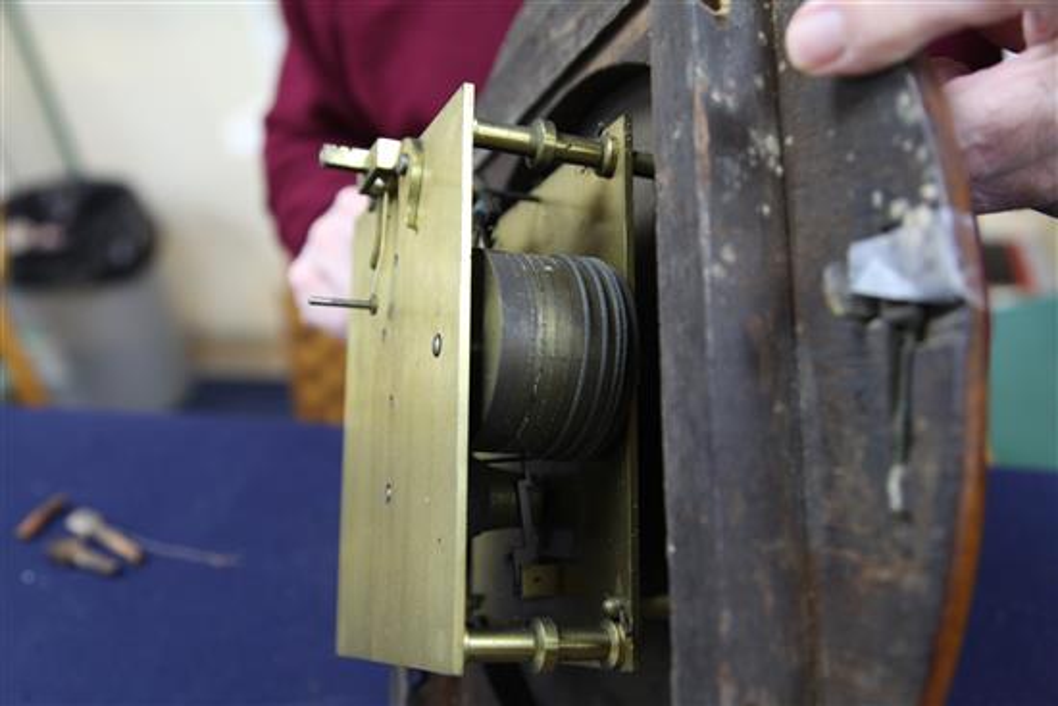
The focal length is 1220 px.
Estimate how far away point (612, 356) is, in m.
0.28
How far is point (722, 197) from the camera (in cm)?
24.8
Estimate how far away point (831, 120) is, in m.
0.24
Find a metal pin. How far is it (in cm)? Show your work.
Pixel: (345, 302)
Opposite edges: (308, 299), (377, 304)
Size in the image = √((377 − 308)² + (304 − 299)²) = 69 px
Actual size ≈ 1.9 cm
Distance from the camera = focal length × actual size / size in the image = 1220 × 1.9 / 69 = 33.6 cm
